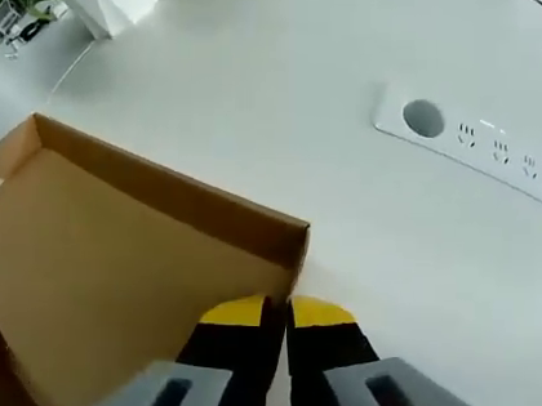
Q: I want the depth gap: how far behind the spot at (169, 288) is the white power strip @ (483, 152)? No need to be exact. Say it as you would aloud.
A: one inch
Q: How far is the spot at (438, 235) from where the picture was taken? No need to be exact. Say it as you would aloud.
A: seven inches
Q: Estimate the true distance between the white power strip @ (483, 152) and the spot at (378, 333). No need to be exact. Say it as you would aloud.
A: seven inches
